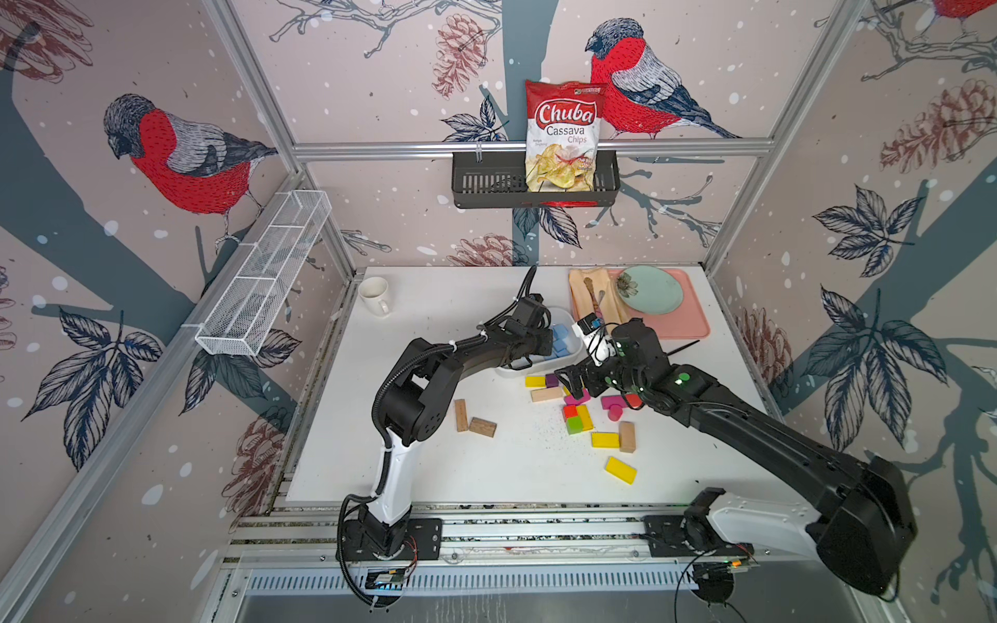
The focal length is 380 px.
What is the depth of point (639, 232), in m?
1.179
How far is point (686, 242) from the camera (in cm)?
120.2
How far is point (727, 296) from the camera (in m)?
1.185
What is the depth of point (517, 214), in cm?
112.7
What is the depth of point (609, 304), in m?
1.113
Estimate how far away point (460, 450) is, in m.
0.876
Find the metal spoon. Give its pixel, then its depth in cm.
(588, 282), 117.9 cm
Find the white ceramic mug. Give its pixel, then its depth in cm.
(373, 290), 107.5 cm
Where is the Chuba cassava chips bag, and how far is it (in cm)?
(562, 144), 86.5 cm
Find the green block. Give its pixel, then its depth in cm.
(575, 423), 88.6 cm
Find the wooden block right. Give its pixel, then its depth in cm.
(627, 429), 86.8 cm
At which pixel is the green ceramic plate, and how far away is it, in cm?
(658, 293), 114.5 cm
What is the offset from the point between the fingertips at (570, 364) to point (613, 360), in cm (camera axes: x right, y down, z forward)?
6.2, -2.7, -10.5
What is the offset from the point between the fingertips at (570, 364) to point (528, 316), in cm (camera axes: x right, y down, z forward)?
-8.9, -10.1, -1.1
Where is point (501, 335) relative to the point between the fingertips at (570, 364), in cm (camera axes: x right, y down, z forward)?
-14.4, -6.7, -5.8
